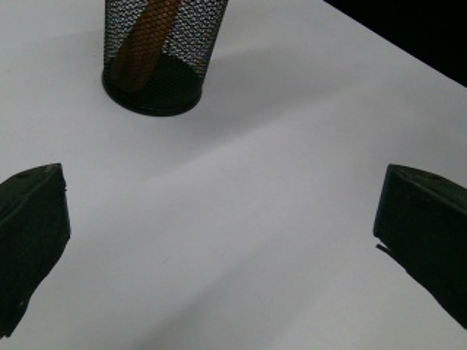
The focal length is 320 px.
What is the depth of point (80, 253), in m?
0.165
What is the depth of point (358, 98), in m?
0.333
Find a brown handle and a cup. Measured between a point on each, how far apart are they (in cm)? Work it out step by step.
Brown handle: pixel (143, 38), depth ≈ 19.9 cm
Cup: pixel (158, 80), depth ≈ 22.4 cm
Offset in the image plane ≈ 2.0 cm
Depth offset = 22.4 − 19.9 = 2.5 cm
Straight-line distance = √(offset in the image plane² + depth offset²) = √(2.0² + 2.5²) = 3.2 cm
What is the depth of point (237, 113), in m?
0.270
